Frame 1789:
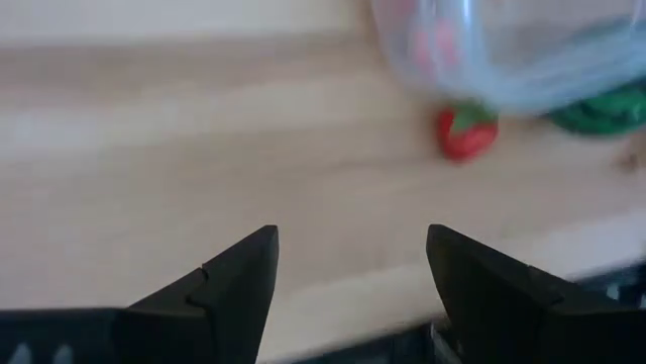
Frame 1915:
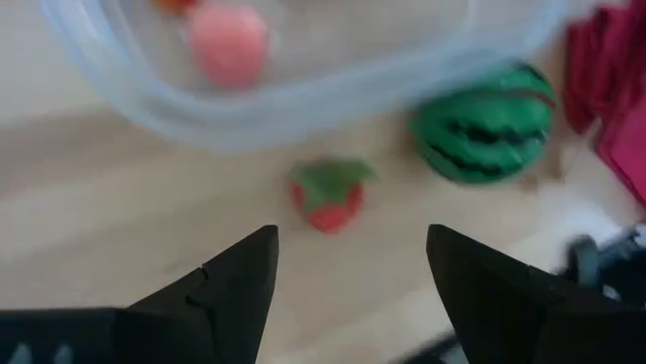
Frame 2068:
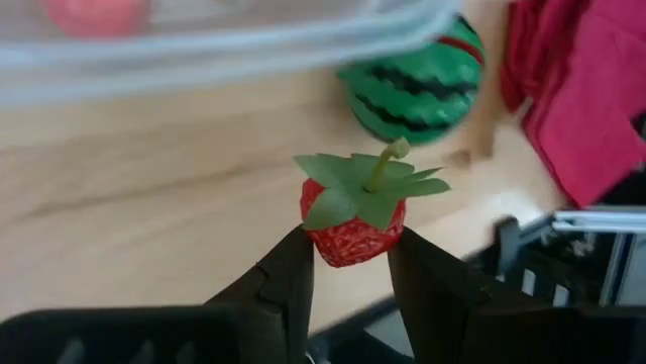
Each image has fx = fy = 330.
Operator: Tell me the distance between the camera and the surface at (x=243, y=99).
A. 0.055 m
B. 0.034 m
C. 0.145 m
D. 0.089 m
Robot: C
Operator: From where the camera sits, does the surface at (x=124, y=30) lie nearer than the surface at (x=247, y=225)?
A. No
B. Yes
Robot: B
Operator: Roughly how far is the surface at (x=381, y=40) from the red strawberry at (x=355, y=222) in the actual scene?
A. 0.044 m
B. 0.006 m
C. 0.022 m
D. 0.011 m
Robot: A
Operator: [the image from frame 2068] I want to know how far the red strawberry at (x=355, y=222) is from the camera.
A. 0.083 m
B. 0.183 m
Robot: A
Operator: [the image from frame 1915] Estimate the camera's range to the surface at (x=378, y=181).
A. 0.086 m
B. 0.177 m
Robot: B
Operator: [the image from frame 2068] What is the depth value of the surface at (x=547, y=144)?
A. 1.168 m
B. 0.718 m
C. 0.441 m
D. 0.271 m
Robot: D
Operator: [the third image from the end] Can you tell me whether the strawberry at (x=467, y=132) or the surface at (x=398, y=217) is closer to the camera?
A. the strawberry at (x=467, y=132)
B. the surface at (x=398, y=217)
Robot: A
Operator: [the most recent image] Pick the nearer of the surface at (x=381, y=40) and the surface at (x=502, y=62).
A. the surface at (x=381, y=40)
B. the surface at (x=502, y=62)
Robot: A
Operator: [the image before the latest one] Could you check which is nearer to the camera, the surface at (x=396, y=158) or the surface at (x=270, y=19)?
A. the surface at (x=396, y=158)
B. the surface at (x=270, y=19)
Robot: B
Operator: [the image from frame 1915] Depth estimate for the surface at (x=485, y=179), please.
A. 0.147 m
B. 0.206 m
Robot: A
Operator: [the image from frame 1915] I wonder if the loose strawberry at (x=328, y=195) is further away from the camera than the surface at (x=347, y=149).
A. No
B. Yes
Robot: A
